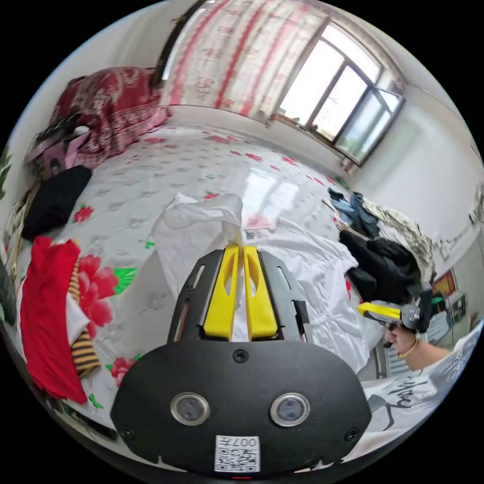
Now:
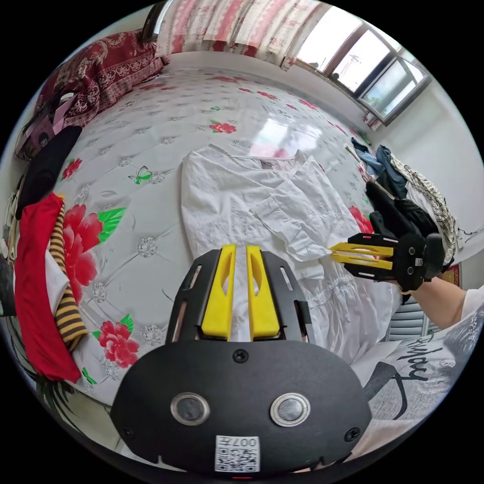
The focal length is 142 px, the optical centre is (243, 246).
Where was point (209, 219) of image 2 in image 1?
hidden
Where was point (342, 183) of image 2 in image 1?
[315, 239]
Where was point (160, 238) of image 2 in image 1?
[168, 296]
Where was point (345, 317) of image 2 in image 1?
hidden
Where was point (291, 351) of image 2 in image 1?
on the gripper
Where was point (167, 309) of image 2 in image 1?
hidden
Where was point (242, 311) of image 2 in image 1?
hidden
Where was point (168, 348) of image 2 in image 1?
on the gripper
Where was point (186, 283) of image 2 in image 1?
on the gripper
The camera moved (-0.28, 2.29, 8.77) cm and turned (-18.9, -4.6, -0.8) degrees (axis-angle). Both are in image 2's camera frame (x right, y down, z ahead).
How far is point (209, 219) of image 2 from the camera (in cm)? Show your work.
Match in image 1: hidden, so can't triangulate
Depth by eye ~ 23.8 cm
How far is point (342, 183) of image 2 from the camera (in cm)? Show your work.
Match in image 1: (315, 239)
Lens distortion: too large to triangulate
Depth by eye ~ 42.0 cm
